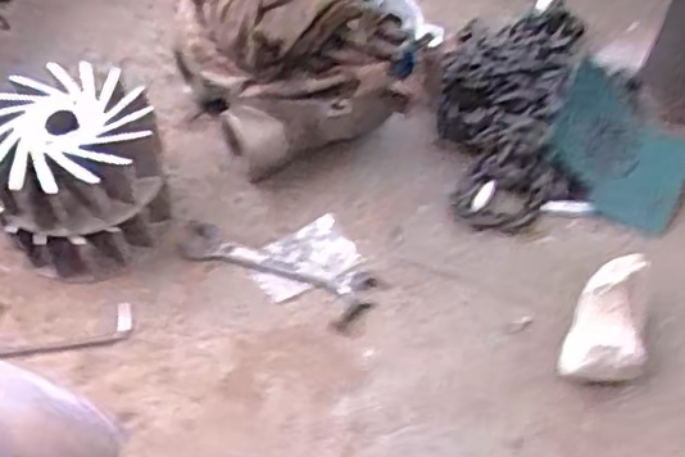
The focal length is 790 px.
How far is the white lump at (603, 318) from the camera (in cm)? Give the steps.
Edges: (619, 256), (619, 384)
Real span ≈ 9.9 cm
Span in pixels = 384 - 256 = 128 px
Distance = focal length × real span / span in pixels = 790 × 9.9 / 128 = 61.1 cm
